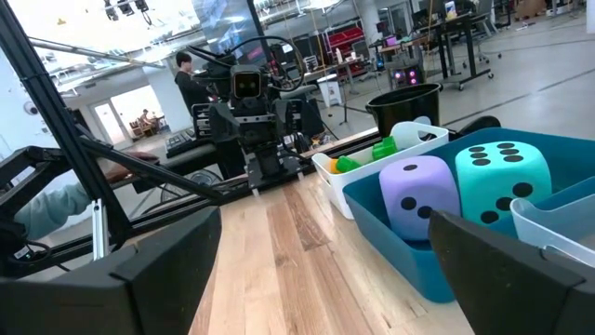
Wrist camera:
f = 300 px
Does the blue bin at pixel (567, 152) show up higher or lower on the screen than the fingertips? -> The blue bin at pixel (567, 152) is higher in the image.
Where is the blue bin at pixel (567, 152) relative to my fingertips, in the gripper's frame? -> Shift 29.5 cm right, 4.7 cm down and 23.2 cm forward.
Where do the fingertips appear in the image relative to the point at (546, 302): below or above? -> The fingertips appear above the point at (546, 302) in the image.
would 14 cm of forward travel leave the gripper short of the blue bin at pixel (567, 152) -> Yes.
